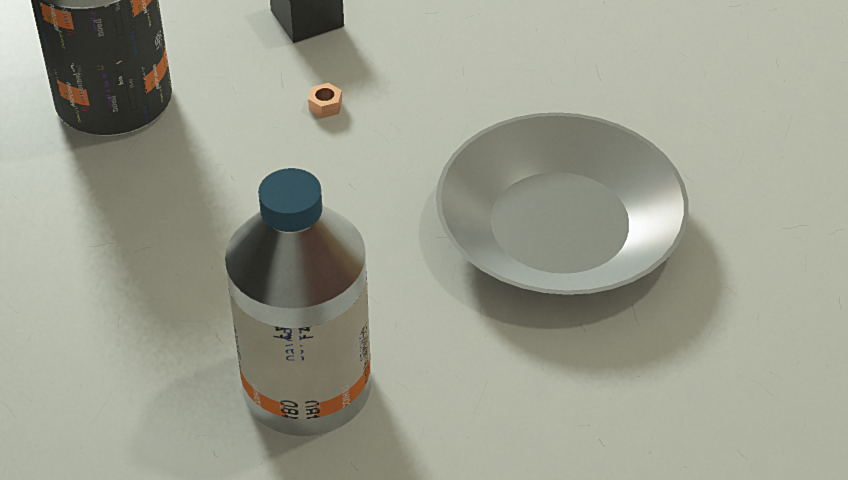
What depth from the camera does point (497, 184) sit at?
99.8 centimetres

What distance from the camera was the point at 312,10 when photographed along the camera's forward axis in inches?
42.58

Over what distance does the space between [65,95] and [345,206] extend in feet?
0.606

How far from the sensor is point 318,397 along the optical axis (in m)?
0.859

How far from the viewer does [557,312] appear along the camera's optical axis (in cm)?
93.9

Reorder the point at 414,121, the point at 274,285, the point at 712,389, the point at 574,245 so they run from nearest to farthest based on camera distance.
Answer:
the point at 274,285, the point at 712,389, the point at 574,245, the point at 414,121

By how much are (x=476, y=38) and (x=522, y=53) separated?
3.3cm

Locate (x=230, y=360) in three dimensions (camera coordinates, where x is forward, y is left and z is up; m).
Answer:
(0.916, 0.106, -0.066)

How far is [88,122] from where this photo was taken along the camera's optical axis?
102.4 centimetres

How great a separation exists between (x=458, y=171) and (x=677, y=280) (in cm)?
14.3

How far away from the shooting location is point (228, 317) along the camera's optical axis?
0.937 meters

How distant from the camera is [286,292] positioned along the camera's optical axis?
80.4 centimetres

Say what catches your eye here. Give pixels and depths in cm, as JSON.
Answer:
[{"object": "plate", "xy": [562, 203], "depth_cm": 99.1}]

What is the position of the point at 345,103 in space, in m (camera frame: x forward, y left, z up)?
(1.056, 0.050, 0.086)

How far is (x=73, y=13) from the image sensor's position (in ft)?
3.146

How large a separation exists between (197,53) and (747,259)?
380 millimetres

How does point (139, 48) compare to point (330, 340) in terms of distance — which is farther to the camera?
point (139, 48)

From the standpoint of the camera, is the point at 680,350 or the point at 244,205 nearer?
the point at 680,350
